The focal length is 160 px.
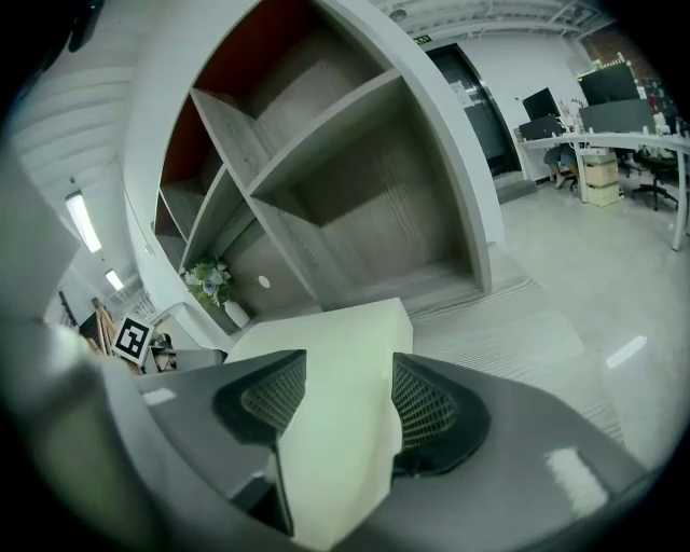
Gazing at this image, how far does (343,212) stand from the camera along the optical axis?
31.8 cm

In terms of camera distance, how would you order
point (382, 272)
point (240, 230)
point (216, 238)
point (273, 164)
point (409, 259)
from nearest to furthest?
1. point (273, 164)
2. point (409, 259)
3. point (382, 272)
4. point (240, 230)
5. point (216, 238)

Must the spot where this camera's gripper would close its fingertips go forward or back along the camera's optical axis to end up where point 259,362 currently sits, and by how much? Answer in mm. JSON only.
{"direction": "back", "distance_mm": 37}

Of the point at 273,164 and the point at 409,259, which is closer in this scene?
the point at 273,164

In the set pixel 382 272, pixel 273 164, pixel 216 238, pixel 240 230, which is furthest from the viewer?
pixel 216 238

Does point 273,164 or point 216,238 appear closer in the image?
point 273,164

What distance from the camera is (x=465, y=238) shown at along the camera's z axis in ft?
0.685

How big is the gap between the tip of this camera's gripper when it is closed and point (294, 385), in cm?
3.7

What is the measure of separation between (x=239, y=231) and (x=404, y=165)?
455 mm

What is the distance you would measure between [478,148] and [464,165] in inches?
6.55

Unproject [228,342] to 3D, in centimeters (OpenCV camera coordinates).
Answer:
(-50.8, 28.9, 55.9)

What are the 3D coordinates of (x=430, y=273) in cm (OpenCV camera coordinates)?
(15.2, 0.0, 28.6)

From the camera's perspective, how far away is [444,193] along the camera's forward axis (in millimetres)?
223

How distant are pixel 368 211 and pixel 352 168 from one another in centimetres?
8.6

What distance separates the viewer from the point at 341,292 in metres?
0.339

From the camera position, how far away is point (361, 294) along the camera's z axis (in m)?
0.348

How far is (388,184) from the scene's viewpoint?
0.266 metres

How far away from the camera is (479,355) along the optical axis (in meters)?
0.130

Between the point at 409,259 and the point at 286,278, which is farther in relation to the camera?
the point at 286,278

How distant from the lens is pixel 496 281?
0.183 m

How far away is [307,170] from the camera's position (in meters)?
0.267

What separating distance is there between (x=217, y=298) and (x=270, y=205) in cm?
40.4

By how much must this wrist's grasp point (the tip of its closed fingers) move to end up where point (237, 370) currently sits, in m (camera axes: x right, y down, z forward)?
(-0.042, -0.010, -0.050)

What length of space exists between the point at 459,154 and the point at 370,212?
19.4 cm

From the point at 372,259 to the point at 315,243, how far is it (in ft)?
0.418

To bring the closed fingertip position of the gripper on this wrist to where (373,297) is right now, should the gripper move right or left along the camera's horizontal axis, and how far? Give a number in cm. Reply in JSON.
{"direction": "right", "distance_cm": 5.6}

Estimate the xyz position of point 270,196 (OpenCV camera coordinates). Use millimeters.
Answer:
(-133, -129, 244)
